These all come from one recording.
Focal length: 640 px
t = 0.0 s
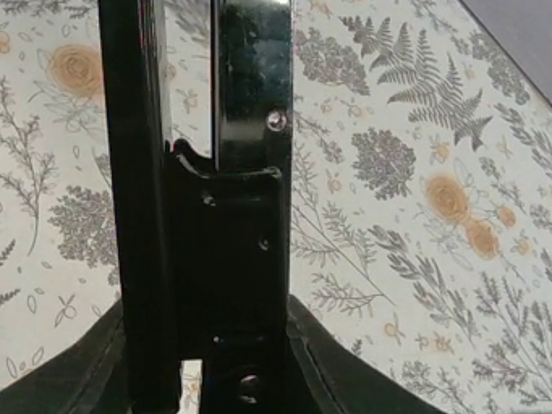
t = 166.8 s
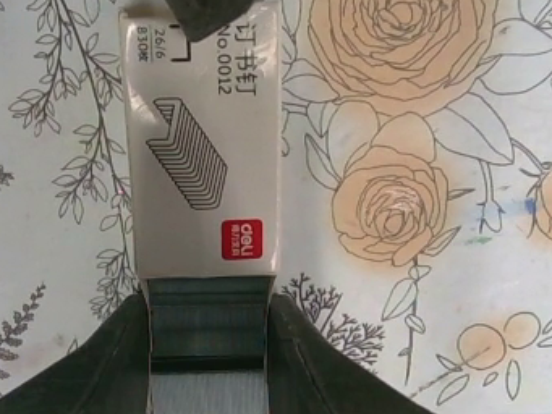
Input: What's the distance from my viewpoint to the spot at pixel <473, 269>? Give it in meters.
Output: 0.151m
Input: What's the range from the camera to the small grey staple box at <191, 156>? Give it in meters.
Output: 0.124m
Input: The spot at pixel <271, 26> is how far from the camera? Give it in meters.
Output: 0.121m
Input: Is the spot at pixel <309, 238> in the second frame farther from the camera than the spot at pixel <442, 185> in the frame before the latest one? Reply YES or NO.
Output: NO
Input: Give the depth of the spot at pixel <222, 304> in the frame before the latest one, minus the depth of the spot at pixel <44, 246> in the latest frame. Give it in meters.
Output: -0.032m
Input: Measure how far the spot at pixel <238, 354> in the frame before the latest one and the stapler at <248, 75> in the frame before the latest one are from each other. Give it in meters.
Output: 0.049m
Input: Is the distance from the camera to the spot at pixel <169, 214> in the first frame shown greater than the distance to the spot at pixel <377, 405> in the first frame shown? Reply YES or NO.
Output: YES
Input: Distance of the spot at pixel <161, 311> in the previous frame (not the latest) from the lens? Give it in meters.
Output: 0.109m
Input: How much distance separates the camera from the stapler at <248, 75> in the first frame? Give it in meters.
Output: 0.106m
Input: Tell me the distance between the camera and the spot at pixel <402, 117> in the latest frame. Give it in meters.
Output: 0.141m
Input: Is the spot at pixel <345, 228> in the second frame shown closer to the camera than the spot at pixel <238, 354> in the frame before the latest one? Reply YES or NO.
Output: NO
